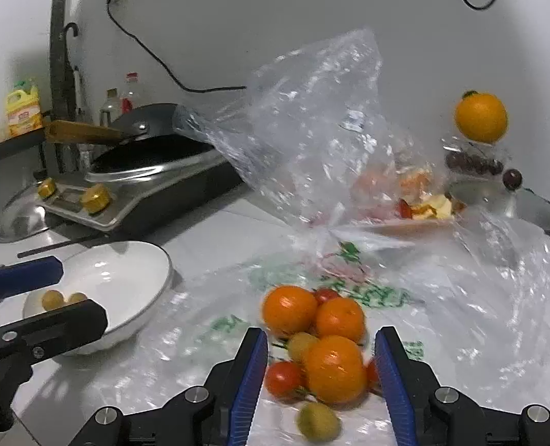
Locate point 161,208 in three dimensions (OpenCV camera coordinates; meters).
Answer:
(-0.162, -0.023, 0.429)

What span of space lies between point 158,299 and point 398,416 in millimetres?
232

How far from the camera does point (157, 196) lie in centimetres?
40.2

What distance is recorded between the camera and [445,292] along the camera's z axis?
0.248 meters

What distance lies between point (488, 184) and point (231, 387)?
42.7 cm

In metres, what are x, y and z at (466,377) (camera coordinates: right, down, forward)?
(0.136, 0.111, 0.177)

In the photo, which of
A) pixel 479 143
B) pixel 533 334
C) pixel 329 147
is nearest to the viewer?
pixel 533 334

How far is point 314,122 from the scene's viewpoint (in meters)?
0.392

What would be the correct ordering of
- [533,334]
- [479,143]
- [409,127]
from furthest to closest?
1. [409,127]
2. [479,143]
3. [533,334]

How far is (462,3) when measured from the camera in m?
0.439

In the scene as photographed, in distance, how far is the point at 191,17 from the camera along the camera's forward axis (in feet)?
2.300

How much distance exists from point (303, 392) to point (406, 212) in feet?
0.952

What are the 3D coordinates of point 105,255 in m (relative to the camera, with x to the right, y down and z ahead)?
(-0.214, 0.035, 0.353)

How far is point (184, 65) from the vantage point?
763 mm

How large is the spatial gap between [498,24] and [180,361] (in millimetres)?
751

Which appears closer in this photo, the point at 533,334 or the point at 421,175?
the point at 533,334

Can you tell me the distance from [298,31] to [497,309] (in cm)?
66.6

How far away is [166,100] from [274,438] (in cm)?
87.7

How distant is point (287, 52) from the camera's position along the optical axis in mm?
646

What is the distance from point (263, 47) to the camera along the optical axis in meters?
0.663

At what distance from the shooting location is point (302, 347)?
211mm

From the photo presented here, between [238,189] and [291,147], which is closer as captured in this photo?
[291,147]

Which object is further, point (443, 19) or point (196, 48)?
point (196, 48)
